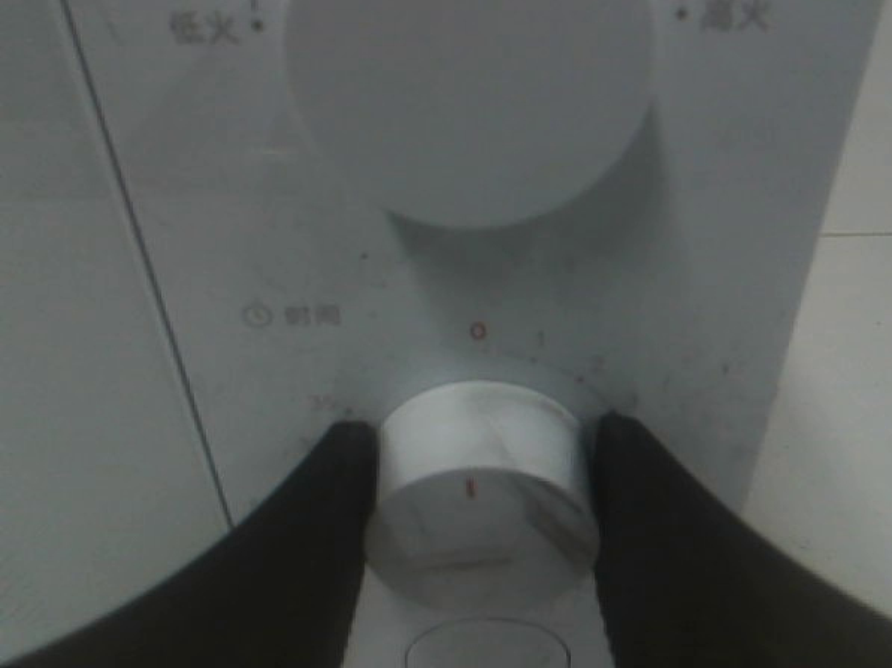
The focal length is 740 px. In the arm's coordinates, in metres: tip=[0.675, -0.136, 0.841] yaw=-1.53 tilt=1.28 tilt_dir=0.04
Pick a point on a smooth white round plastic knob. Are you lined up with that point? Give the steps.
Smooth white round plastic knob: at (469, 84)
Where the gripper would land if it went straight down: (478, 473)
Offset right in the image ≈ -0.003 m
Offset up in the image ≈ -0.006 m, ignoring height (the point only appears above the landing spot because of the viewpoint)
Image right, in the arm's axes = (cos(yaw), sin(yaw)) = (cos(-1.53), sin(-1.53)) = (0.041, -0.999)
Image up, in the arm's axes = (-sin(yaw), cos(yaw)) = (0.999, 0.041)
Move = offset right × image right + offset up × image up = -0.003 × (0.041, -0.999) + (-0.006) × (0.999, 0.041) = (-0.006, 0.003) m
Target = tip + move = (0.675, -0.136) + (-0.006, 0.003) = (0.669, -0.133) m
Length of the move = √((-0.006)² + 0.003²) = 0.007 m
Lined up (within 0.02 m)? 0.007 < 0.02, so yes
